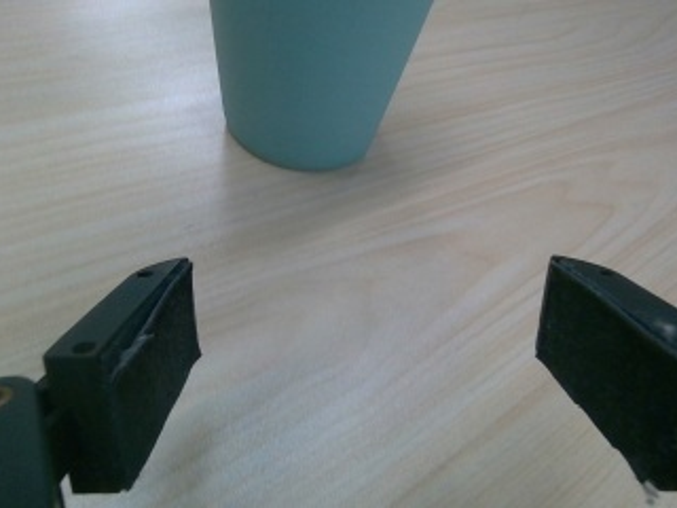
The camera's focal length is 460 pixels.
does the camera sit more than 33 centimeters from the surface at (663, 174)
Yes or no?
no

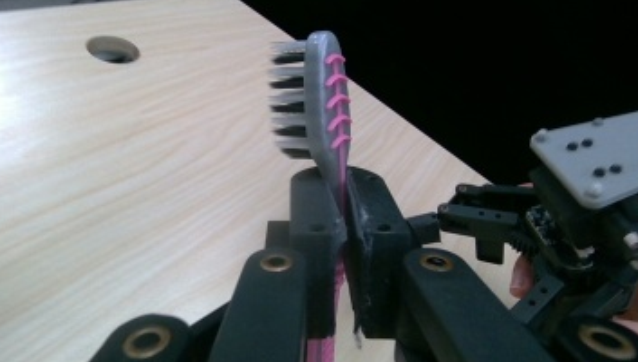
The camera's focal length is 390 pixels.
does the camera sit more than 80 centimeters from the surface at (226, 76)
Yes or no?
no

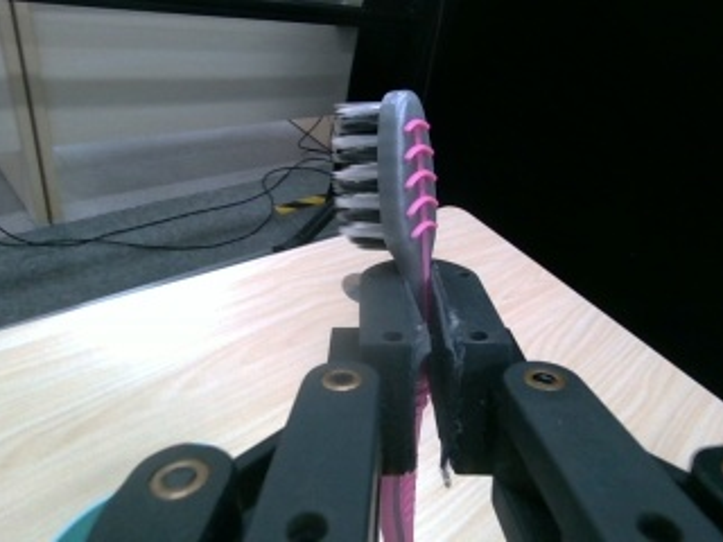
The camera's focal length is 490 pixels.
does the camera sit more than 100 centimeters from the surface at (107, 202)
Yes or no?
yes

